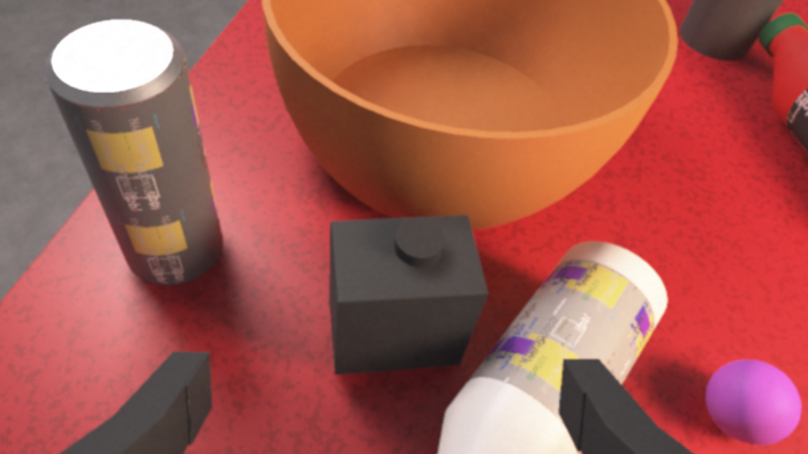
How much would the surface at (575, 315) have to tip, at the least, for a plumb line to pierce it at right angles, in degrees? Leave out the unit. 11
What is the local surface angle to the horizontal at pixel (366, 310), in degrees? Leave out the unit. 90
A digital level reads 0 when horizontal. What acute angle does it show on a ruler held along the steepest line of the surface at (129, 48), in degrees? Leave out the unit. 0
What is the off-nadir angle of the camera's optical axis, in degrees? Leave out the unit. 38
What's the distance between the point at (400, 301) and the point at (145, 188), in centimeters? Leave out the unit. 12.2
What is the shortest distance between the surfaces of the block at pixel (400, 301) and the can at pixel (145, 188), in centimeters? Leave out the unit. 6.6
